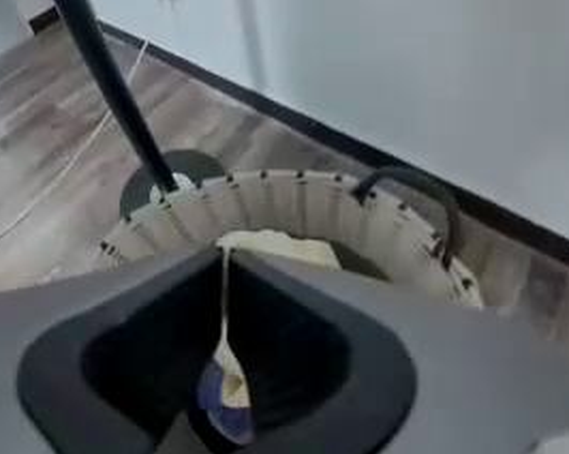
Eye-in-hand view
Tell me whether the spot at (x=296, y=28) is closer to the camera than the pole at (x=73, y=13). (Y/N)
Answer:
N
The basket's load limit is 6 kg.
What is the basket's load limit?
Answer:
The basket's load limit is 6 kg.
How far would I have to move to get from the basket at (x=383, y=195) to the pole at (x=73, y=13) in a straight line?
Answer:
Around 50.1 centimeters, point to point.
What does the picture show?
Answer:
A dark gripper is held over a pale basket on a wood-look floor, beside a light wall and a dark pole with a round base.
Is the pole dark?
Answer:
Yes, it's dark.
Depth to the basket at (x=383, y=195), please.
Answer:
Close to 34.5 centimeters.
